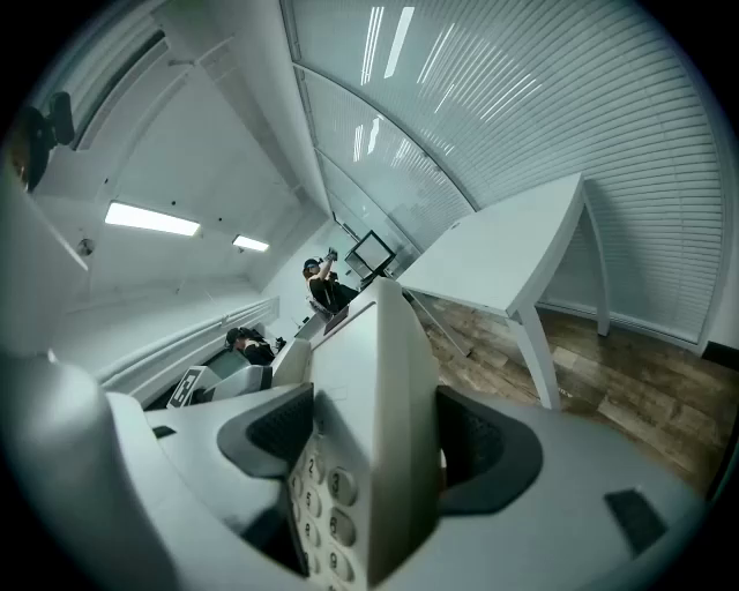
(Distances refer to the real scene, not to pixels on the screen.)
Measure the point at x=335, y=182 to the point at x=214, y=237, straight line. Around 2.64 metres, point to point.
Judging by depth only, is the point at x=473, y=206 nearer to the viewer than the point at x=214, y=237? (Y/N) Y
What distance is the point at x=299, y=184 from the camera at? Depth: 3.73 metres.
